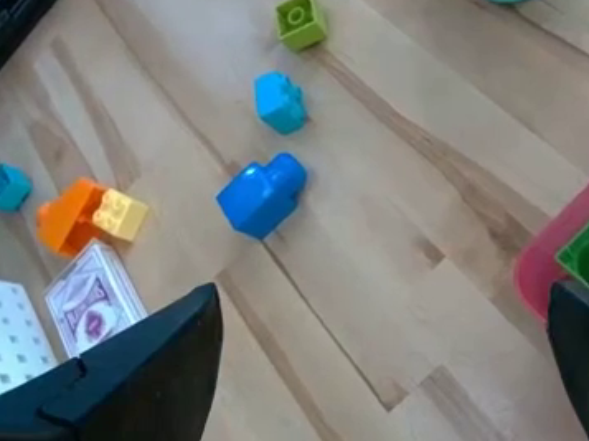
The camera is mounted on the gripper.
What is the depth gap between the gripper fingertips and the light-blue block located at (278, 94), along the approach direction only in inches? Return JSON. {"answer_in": 11.1}
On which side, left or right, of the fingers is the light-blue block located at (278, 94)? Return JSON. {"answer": "left"}
